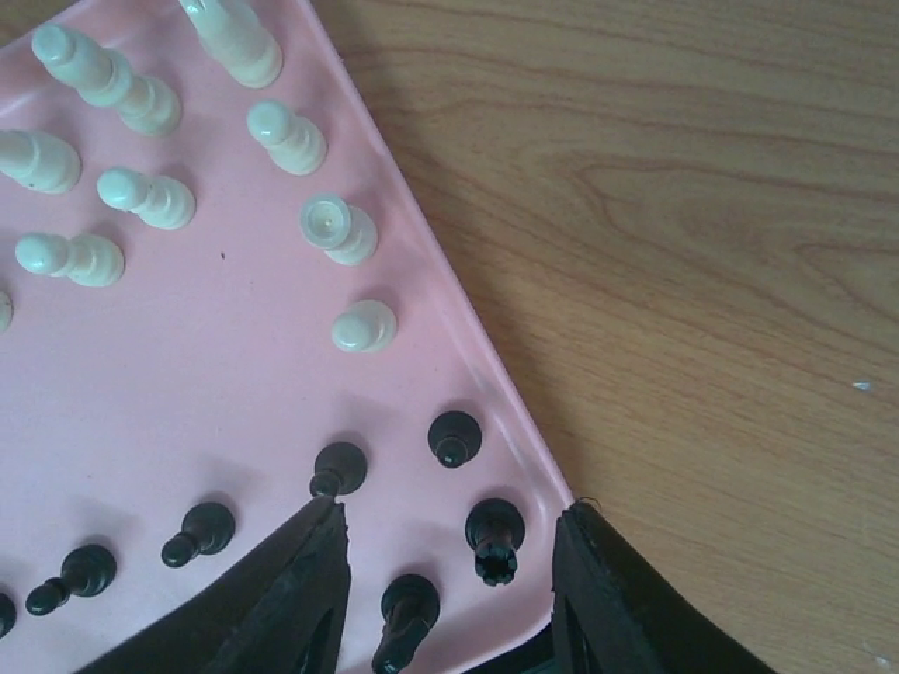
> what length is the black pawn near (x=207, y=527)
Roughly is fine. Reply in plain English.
It measures roughly 2 cm.
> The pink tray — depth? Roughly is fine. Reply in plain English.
It's about 17 cm away.
